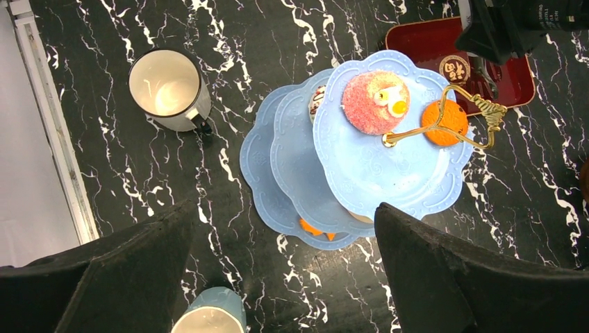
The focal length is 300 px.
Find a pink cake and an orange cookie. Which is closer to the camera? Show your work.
Pink cake: at (375, 102), depth ~ 23.9 cm
Orange cookie: at (455, 121), depth ~ 27.2 cm
Comparison: 23.9 < 27.2
Closer to the camera: pink cake
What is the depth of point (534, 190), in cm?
50.1
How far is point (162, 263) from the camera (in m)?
0.110
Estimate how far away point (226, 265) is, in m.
0.445
